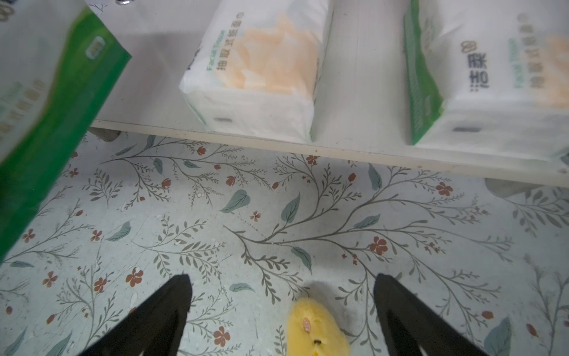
Query: Measure how far the white pack near (247,84) is from the gripper's fingertips. [millimetres]
Result: 105 mm.
